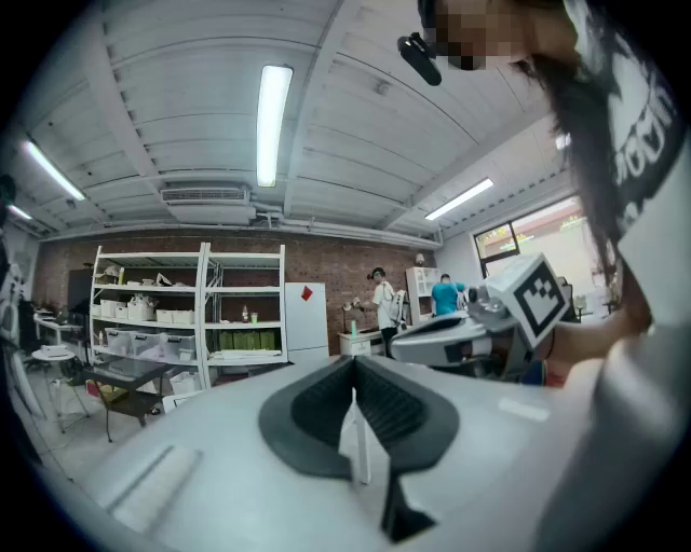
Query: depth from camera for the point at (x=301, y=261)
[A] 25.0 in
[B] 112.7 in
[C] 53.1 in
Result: B
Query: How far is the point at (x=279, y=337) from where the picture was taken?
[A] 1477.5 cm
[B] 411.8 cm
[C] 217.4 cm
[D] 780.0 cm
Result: C
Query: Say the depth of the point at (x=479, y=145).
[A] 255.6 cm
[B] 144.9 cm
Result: B
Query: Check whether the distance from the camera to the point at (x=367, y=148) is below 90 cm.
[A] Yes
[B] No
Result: B
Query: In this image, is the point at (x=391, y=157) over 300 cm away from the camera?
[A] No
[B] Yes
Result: A
